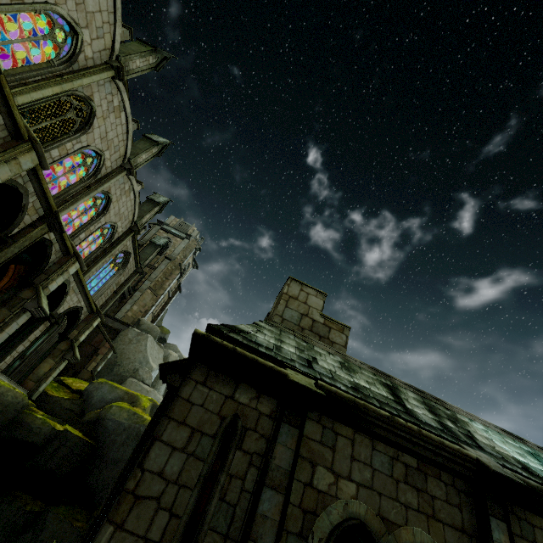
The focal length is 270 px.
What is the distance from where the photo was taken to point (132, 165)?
1878cm

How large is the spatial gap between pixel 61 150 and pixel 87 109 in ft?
8.91

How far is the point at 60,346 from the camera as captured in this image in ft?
53.4

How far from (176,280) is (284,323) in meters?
28.9

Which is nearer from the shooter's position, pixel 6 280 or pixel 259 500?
pixel 259 500

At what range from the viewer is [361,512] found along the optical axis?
4.09 m

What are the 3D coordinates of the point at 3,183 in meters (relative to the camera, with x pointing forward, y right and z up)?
(9.25, -9.12, 2.99)

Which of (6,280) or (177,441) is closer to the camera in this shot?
(177,441)

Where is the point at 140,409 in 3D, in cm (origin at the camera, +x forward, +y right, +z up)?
(1662, -803, -844)

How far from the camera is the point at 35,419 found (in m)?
11.8

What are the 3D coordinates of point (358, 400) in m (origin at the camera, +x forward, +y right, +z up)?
(4.86, 1.56, -2.32)

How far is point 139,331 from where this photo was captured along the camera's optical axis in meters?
26.2

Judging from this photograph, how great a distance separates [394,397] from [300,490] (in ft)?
10.7

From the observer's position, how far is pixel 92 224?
1855cm

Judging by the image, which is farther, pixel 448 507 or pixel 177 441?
pixel 448 507

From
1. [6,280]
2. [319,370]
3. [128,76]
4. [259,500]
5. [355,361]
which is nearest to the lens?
[259,500]

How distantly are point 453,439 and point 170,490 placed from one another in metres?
5.27

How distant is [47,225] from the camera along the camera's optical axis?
11.1 metres

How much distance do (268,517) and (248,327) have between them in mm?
3193

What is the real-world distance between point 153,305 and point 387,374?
27970 mm

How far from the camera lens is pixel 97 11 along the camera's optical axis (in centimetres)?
1246

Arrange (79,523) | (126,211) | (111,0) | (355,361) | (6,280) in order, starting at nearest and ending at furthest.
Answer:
(355,361), (79,523), (111,0), (6,280), (126,211)

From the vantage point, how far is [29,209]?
10578mm
